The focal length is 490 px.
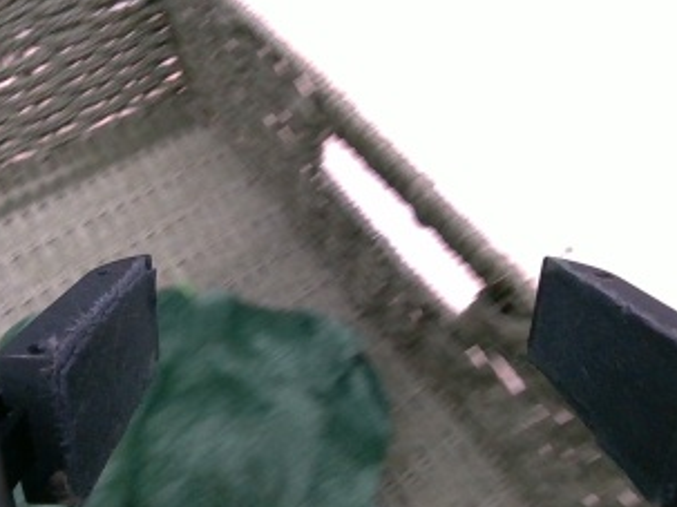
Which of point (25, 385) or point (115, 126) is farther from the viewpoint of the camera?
point (115, 126)

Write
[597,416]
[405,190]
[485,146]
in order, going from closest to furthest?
1. [597,416]
2. [405,190]
3. [485,146]

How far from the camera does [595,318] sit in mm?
84

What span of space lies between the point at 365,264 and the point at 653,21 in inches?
13.52

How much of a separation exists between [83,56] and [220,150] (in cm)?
8.8

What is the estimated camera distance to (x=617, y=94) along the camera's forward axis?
0.34 meters

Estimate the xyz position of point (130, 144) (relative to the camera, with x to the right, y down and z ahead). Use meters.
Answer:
(-0.127, -0.067, 0.286)

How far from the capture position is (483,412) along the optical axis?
7.69 inches

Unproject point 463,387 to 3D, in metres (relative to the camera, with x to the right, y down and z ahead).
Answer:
(0.049, 0.053, 0.197)

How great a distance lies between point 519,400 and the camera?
0.549 feet

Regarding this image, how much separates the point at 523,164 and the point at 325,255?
147 millimetres

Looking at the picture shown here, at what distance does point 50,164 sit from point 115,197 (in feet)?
0.16

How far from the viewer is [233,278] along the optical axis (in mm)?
248

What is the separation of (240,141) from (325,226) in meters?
0.08

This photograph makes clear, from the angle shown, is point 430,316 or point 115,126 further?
point 115,126

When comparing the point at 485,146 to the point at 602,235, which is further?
the point at 485,146

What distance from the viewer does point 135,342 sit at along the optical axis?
3.35 inches

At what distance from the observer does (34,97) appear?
0.821 feet

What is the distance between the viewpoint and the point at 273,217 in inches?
10.41

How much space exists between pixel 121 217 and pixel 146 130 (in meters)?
0.06

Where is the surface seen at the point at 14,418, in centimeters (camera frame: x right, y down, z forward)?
(-4.2, 2.2, 6.0)

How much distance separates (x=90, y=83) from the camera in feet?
0.87

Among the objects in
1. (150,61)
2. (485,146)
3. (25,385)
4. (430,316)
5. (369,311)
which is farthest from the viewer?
(485,146)
